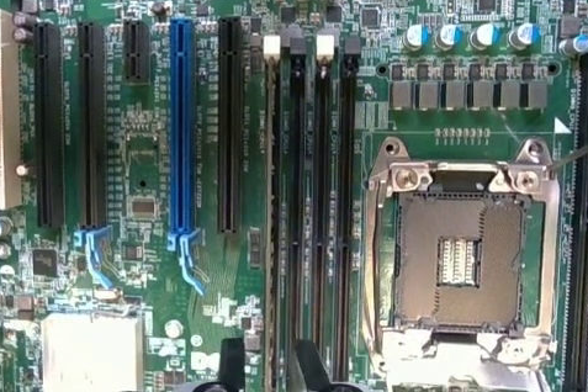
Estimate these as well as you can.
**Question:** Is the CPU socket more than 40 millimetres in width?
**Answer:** yes

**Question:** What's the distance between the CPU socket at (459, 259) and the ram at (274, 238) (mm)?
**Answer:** 78 millimetres

